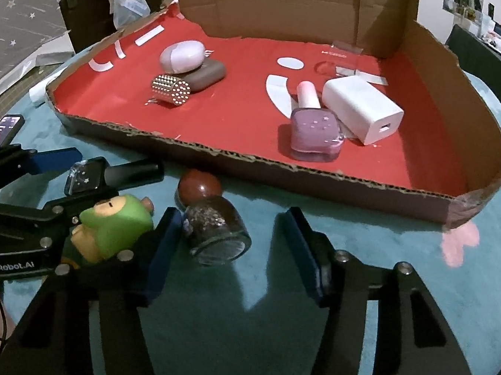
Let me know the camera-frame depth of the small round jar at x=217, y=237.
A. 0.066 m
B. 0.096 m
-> B. 0.096 m
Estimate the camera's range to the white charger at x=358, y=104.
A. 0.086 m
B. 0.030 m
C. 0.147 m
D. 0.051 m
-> C. 0.147 m
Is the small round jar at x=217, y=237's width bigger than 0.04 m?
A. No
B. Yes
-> A. No
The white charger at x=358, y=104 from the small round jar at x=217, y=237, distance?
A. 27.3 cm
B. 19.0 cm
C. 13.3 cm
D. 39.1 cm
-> C. 13.3 cm
